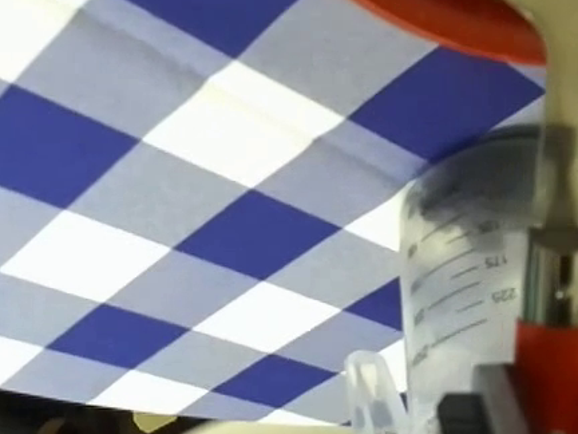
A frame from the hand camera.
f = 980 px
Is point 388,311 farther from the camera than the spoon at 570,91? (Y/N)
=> Y
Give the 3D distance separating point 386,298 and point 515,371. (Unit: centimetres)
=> Around 23.8 centimetres
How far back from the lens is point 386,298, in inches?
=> Around 15.6 inches
